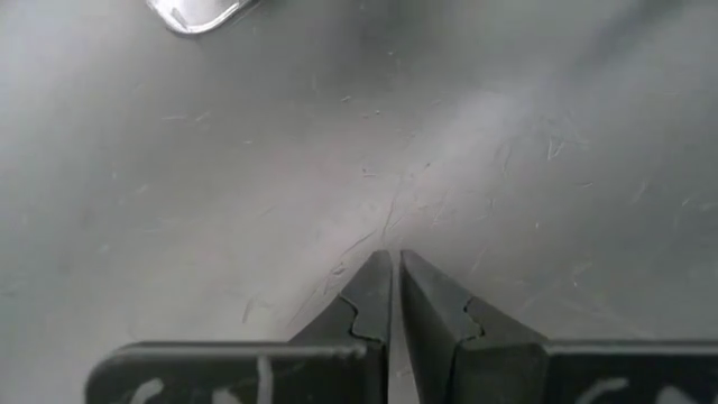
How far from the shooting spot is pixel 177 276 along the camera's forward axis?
20.9cm

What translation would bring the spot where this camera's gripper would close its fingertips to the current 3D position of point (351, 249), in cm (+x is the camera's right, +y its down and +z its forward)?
(-1.6, 0.7, 9.9)

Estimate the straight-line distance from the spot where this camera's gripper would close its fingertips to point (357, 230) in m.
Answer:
0.102

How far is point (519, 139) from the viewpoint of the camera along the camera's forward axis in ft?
0.715

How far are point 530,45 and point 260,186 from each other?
7.49 inches

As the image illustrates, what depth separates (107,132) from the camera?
0.226 metres

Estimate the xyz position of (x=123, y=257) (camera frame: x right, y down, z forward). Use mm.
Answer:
(-140, 31, 212)

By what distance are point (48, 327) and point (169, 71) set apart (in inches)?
6.63

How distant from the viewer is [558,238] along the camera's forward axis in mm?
207

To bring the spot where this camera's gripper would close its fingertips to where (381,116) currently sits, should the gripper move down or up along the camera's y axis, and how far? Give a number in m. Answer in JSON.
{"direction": "up", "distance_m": 0.073}

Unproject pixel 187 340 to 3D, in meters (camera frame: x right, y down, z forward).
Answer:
(-0.098, 0.076, 0.203)

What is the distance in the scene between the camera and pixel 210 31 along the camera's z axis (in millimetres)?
236

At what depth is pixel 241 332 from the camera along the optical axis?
203 millimetres

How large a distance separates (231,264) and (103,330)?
0.082 meters

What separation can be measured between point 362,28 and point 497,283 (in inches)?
6.99

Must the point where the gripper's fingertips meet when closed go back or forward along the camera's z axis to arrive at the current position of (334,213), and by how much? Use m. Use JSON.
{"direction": "forward", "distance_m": 0.103}

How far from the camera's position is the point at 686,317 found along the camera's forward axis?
19.8 cm

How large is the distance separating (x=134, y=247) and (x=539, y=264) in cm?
23.6

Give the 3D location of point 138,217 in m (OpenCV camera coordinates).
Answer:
(-0.134, 0.007, 0.216)

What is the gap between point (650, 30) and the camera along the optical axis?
0.228 m

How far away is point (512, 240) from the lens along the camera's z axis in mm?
208

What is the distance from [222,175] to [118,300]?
93mm
